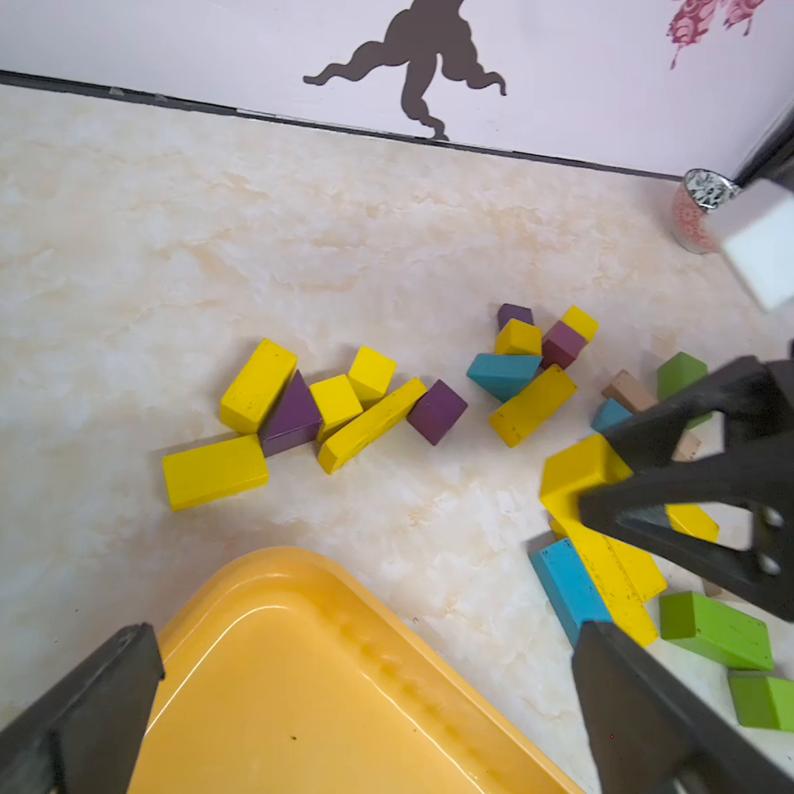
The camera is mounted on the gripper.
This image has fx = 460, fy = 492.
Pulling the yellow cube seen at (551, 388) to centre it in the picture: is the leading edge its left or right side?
Left.
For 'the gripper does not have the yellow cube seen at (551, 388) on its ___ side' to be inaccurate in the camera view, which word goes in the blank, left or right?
Right.
